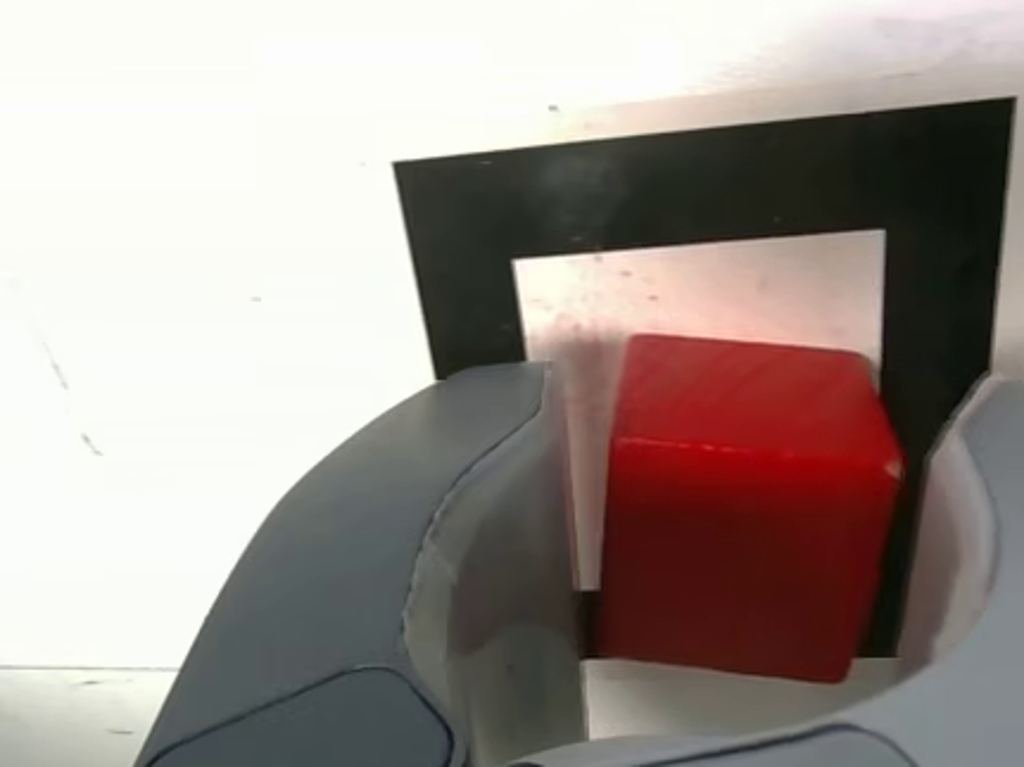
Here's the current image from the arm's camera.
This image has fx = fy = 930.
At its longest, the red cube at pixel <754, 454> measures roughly 5.4 centimetres.
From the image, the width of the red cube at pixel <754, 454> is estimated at 3.8 centimetres.
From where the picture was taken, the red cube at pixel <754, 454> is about 12.5 centimetres away.
